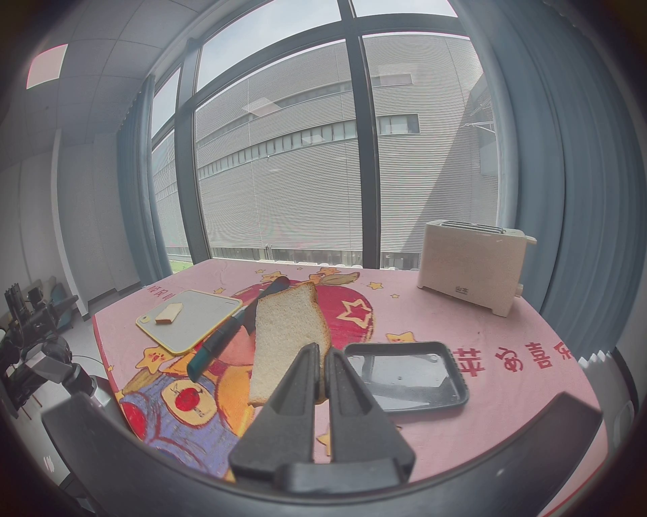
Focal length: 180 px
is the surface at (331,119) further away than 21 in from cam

yes

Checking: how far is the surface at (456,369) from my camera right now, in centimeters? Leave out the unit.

17

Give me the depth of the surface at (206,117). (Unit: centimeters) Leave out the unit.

101

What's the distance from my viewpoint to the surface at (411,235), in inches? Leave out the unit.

32

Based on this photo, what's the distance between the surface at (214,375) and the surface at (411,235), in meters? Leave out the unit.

0.89

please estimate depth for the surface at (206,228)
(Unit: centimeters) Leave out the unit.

139

